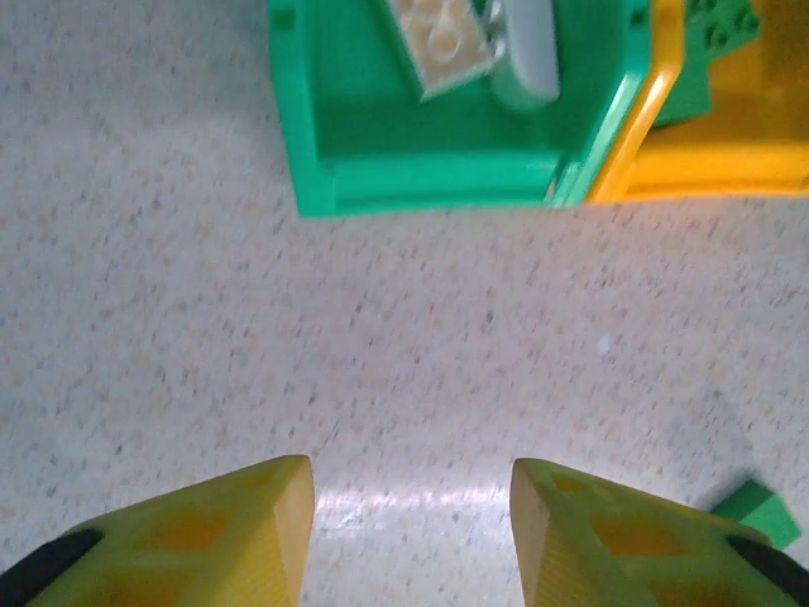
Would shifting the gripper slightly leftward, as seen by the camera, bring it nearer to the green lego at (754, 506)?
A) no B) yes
A

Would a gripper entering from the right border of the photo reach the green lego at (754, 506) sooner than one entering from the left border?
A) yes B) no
A

